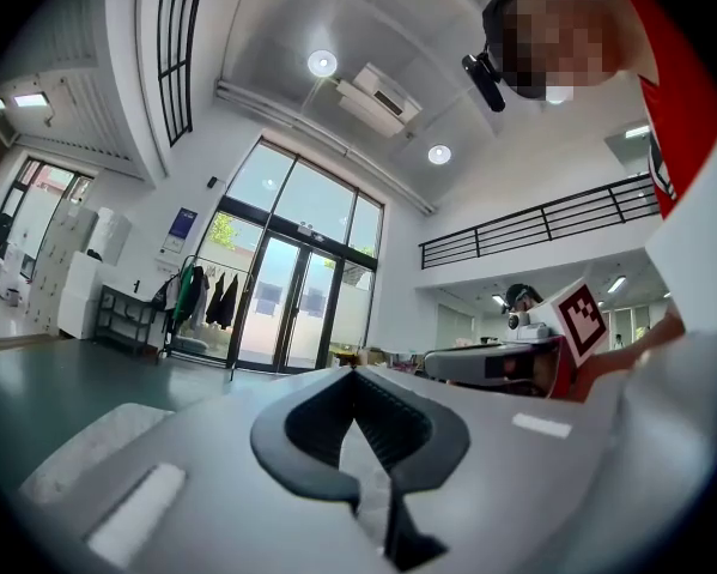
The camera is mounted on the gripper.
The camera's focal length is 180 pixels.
(1) Tell me: the surface at (348, 243) or the surface at (408, 219), which is nearer the camera?
Solution: The surface at (348, 243)
(2) Tell me: the surface at (262, 331) or the surface at (301, 296), which is nearer the camera?
Solution: The surface at (262, 331)
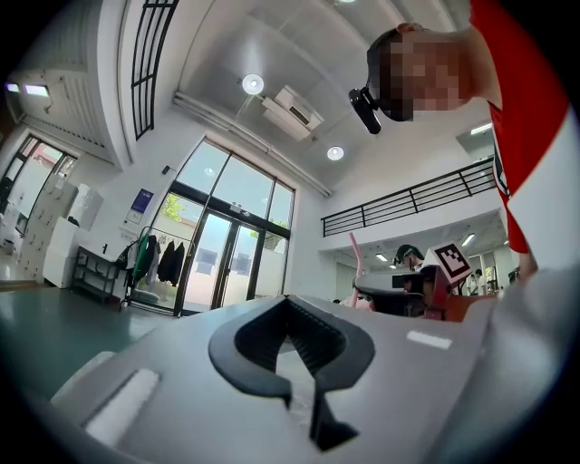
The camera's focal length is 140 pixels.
(3) Tell me: the surface at (303, 189) or the surface at (264, 254), which is nearer the camera?
Solution: The surface at (264, 254)
(4) Tell me: the surface at (290, 222) or the surface at (208, 242), which is nearer the camera?
Solution: The surface at (208, 242)
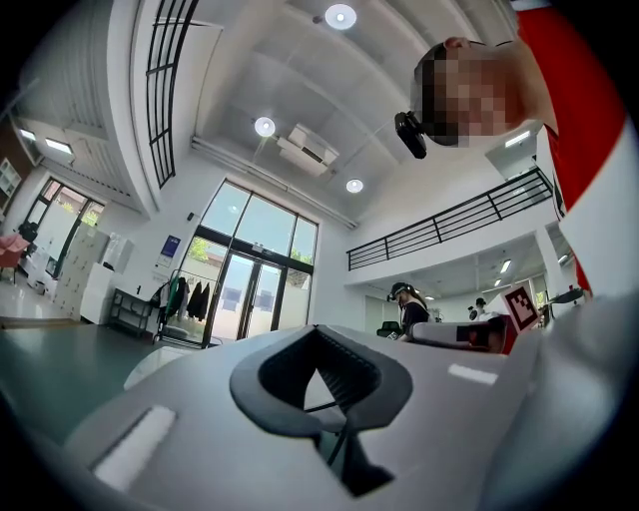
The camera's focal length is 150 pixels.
(5) Tell me: the surface at (352, 222) or the surface at (203, 209), which is nearer the camera?
Solution: The surface at (203, 209)
(6) Tell me: the surface at (341, 214) or the surface at (302, 115), which is nearer the camera?
Solution: The surface at (302, 115)
